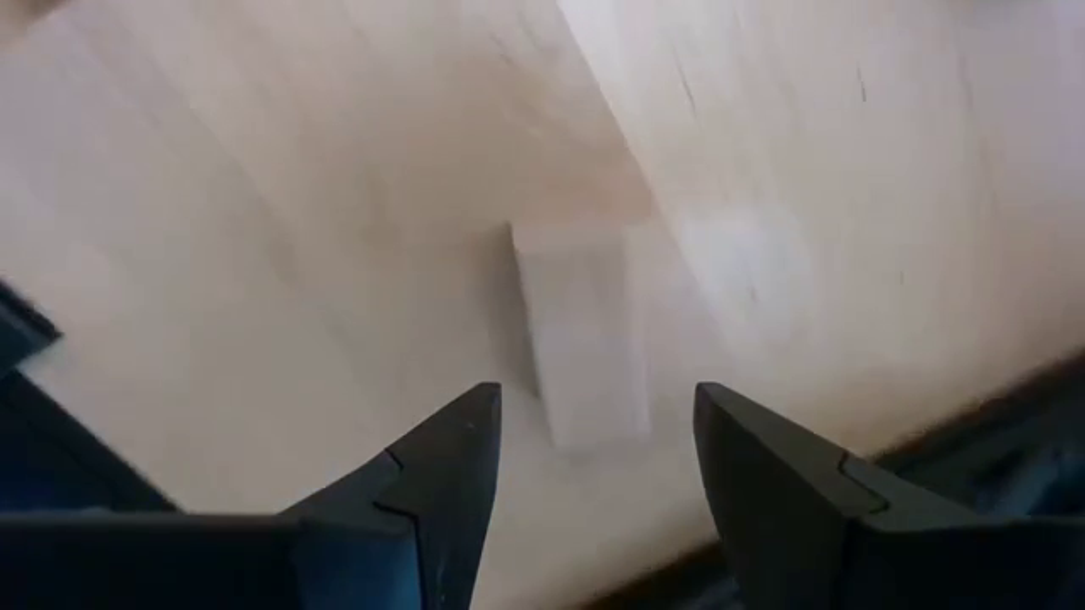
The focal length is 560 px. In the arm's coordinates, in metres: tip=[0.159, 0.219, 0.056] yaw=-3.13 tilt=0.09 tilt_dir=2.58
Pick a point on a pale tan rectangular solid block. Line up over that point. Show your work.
Pale tan rectangular solid block: at (573, 253)
Going straight down, the gripper lands at: (563, 284)
Error right in the picture ≈ 0.003 m
Error up in the picture ≈ 0.010 m
Picture right, in the arm's axes = (cos(yaw), sin(yaw)) = (cos(-3.13), sin(-3.13)) = (-1.000, -0.012)
Picture up, in the arm's axes = (-sin(yaw), cos(yaw)) = (0.012, -1.000)
Move = error right × picture right + error up × picture up = 0.003 × (-1.000, -0.012) + 0.010 × (0.012, -1.000) = (-0.003, -0.010) m
Goal = tip + move = (0.159, 0.219) + (-0.003, -0.010) = (0.156, 0.209) m
Distance to move = √((-0.003)² + (-0.010)²) = 0.010 m
Lined up before the move (within 0.02 m)? 0.010 < 0.02, so yes
